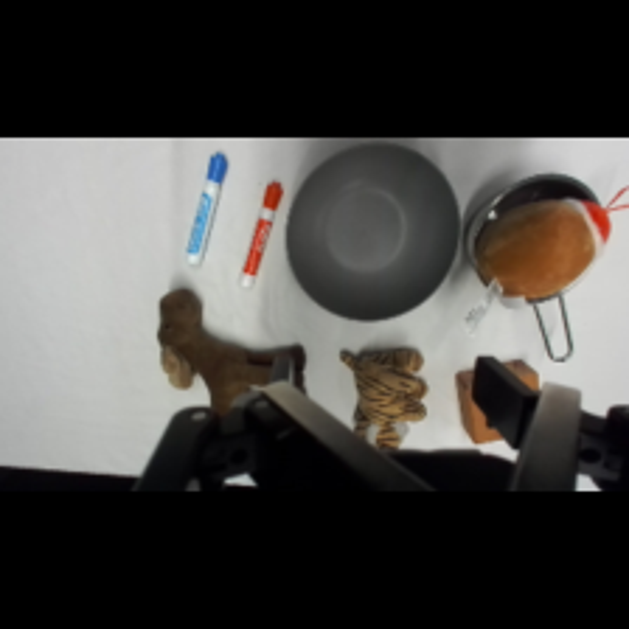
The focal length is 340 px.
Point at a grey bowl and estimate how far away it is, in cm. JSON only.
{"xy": [374, 228], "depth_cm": 39.5}
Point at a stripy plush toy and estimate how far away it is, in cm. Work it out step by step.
Position in the image: (383, 388)
Endpoints: (357, 401), (424, 393)
Apparent size = √((424 - 357)² + (401 - 393)²) = 67 px
True size ≈ 8.6 cm
Depth = focal length × true size / apparent size = 340 × 8.6 / 67 = 43.6 cm
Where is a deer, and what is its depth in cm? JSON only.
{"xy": [212, 358], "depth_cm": 40.4}
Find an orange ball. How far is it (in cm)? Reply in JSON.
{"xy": [546, 248], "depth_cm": 30.7}
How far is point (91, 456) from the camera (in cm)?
50.2
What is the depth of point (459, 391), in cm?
46.6
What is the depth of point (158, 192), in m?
0.385
